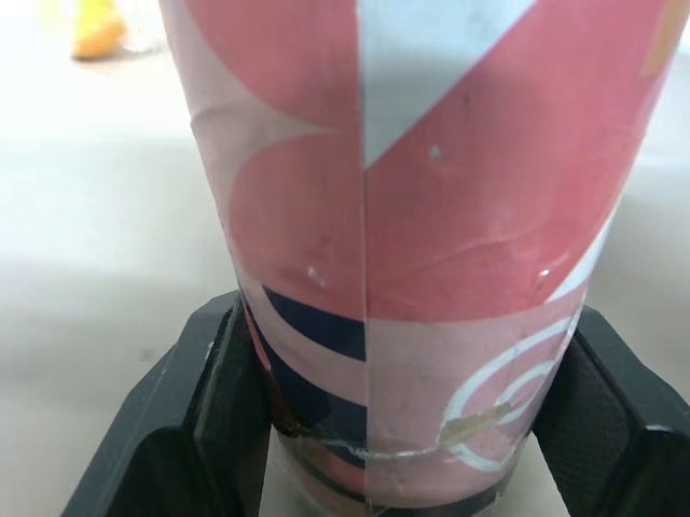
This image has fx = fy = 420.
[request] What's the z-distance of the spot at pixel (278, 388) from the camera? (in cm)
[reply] Looks like 6.8 cm.
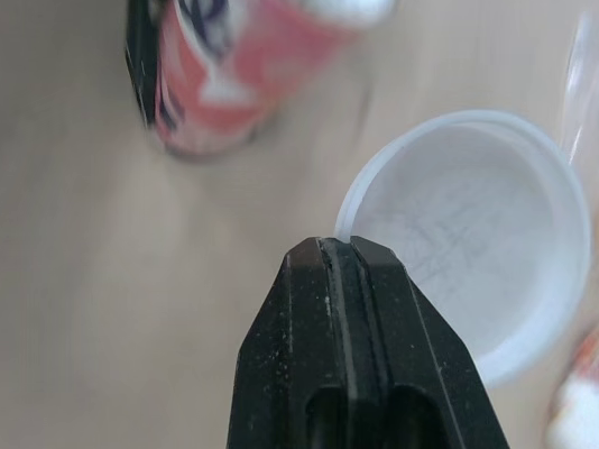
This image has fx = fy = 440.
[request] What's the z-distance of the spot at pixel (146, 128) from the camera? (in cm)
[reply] Looks like 23.7 cm.
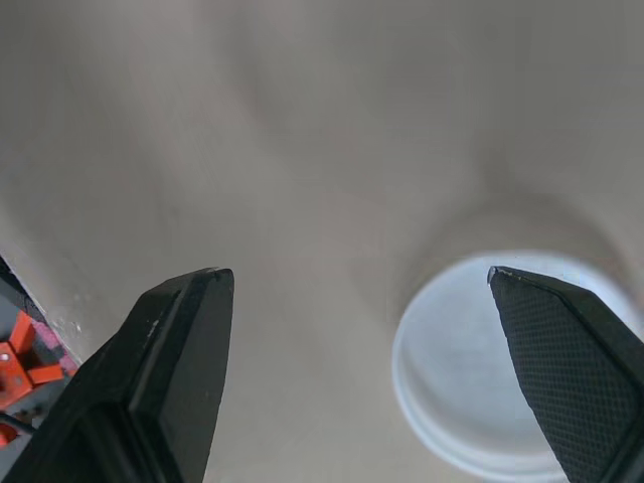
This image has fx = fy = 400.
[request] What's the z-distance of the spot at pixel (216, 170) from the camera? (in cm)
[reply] Looks like 12.8 cm.
